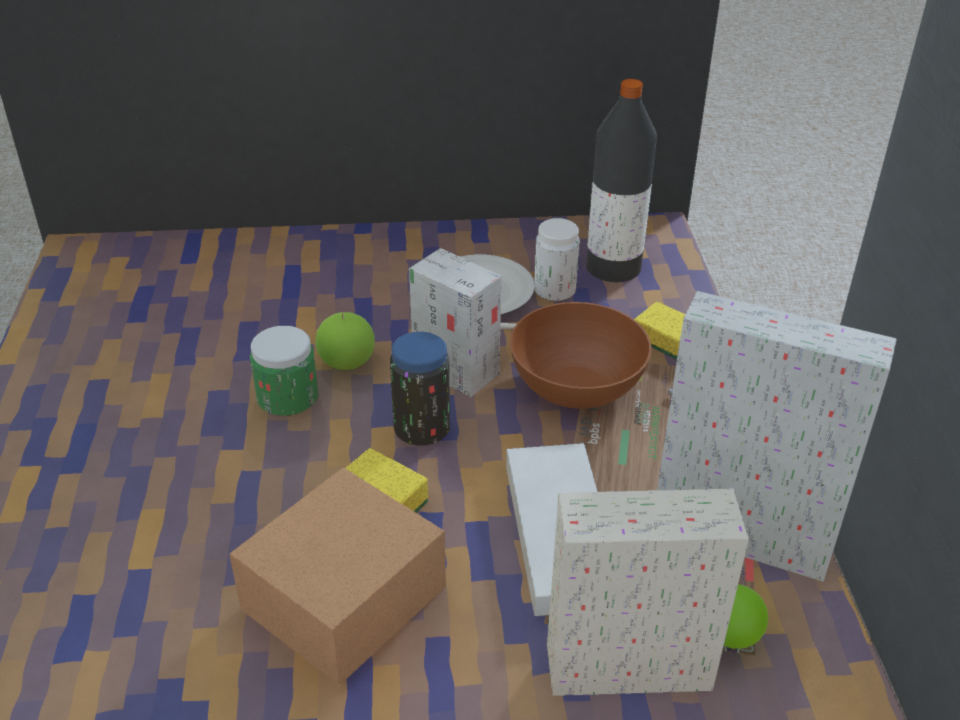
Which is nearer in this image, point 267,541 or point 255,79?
point 267,541

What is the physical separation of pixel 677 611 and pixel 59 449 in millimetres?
821

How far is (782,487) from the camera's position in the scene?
1.172 metres

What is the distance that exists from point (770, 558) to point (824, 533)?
0.080 meters

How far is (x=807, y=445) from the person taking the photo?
1.126 metres

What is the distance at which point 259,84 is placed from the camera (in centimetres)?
165.9

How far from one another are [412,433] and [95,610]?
1.402ft

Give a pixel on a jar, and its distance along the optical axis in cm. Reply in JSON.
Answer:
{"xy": [420, 388], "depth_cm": 133.3}

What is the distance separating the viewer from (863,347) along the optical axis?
1060mm

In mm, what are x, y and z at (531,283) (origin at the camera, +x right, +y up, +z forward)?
(79, 117, 1661)

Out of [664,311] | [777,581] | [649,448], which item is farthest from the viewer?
[664,311]

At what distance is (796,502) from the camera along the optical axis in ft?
3.858

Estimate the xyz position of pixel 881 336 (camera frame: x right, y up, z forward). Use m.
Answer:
(0.398, 0.023, 1.074)

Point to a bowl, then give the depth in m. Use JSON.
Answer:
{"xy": [580, 353], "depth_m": 1.532}

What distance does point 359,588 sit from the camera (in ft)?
3.608

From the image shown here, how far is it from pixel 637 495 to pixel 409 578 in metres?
0.278

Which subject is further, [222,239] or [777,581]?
[222,239]

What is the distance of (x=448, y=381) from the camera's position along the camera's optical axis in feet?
4.467

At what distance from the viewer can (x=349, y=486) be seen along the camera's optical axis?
3.978 feet
